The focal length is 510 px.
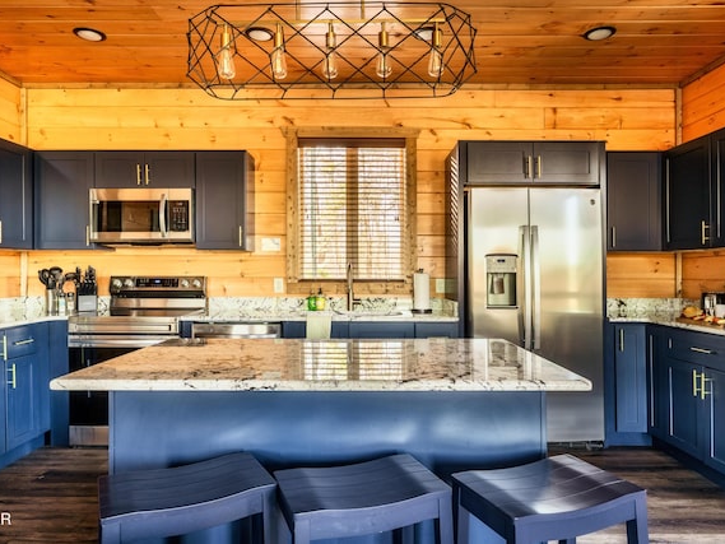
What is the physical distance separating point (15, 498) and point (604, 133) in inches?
184

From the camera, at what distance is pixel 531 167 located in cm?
360

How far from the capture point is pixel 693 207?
11.5 ft

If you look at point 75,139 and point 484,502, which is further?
point 75,139

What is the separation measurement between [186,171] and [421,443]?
292 centimetres

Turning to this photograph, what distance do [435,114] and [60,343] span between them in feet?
10.7

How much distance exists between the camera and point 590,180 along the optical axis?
141 inches

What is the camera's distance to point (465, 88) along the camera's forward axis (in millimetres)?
4118

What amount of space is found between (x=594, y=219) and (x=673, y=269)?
1.14m

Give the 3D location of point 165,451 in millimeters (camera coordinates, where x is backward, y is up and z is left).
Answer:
(-1641, -573, 630)

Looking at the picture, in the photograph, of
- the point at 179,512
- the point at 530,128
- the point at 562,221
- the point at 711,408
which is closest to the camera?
the point at 179,512

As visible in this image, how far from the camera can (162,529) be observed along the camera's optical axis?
3.87 feet

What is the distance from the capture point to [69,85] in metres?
4.13

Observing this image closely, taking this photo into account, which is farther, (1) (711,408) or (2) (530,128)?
(2) (530,128)

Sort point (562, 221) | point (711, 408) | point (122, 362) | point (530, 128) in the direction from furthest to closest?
point (530, 128) > point (562, 221) > point (711, 408) > point (122, 362)

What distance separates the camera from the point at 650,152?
380cm

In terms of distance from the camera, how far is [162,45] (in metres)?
3.43

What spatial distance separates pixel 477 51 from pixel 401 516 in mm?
3227

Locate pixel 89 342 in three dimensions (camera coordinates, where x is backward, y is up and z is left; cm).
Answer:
(-360, -49, 191)

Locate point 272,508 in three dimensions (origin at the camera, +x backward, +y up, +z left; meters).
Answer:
(-1.33, -0.61, 0.23)

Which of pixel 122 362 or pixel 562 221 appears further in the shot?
pixel 562 221

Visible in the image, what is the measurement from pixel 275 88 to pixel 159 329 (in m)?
2.06

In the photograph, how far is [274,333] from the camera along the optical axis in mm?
3566
